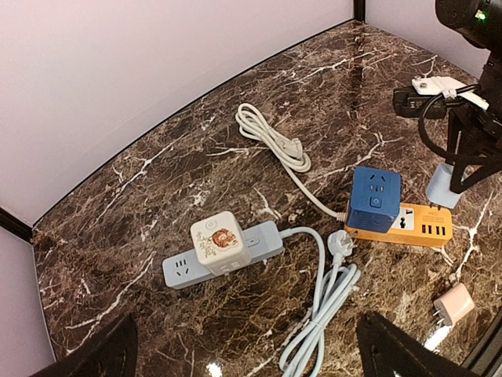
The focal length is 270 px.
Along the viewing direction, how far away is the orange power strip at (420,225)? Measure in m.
The depth is 0.307 m.
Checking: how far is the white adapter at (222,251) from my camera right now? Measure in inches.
Looks like 11.7 in.
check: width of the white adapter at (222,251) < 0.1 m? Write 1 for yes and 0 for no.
1
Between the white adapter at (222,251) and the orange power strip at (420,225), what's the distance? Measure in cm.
approx 26.3 cm
